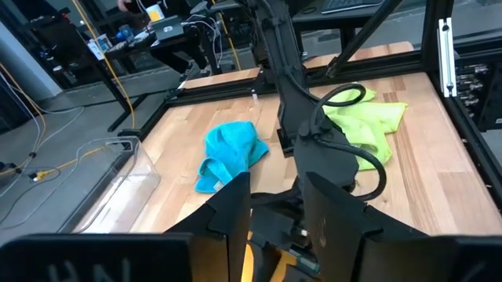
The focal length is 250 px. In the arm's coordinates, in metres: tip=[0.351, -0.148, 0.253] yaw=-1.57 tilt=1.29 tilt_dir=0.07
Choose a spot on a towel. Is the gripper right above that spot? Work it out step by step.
Towel: pixel (236, 149)
Where the gripper would land: below the picture
Gap right in the picture: about -0.096 m
Gap up in the picture: about 0.311 m
Picture right, in the arm's axes = (cos(yaw), sin(yaw)) = (cos(-1.57), sin(-1.57)) = (0.001, -1.000)
Picture up, in the arm's axes = (-sin(yaw), cos(yaw)) = (1.000, 0.001)
Move = gap right * picture right + gap up * picture up = -0.096 * (0.001, -1.000) + 0.311 * (1.000, 0.001) = (0.311, 0.096) m
New position = tip + move = (0.351, -0.148) + (0.311, 0.096) = (0.662, -0.052) m
Distance to move = sqrt(0.311^2 + 0.096^2) = 0.325 m
Lined up (within 0.02 m)? 0.325 >= 0.02, so no
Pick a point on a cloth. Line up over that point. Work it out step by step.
Cloth: pixel (366, 120)
Where the gripper would land: below the picture
Gap right in the picture: about 0.160 m
Gap up in the picture: about 0.345 m
Picture right, in the arm's axes = (cos(yaw), sin(yaw)) = (cos(-1.57), sin(-1.57)) = (0.001, -1.000)
Picture up, in the arm's axes = (-sin(yaw), cos(yaw)) = (1.000, 0.001)
Move = gap right * picture right + gap up * picture up = 0.160 * (0.001, -1.000) + 0.345 * (1.000, 0.001) = (0.345, -0.160) m
New position = tip + move = (0.351, -0.148) + (0.345, -0.160) = (0.696, -0.308) m
Distance to move = sqrt(0.345^2 + (-0.160)^2) = 0.380 m
Already lined up (within 0.02 m)? 0.380 >= 0.02, so no
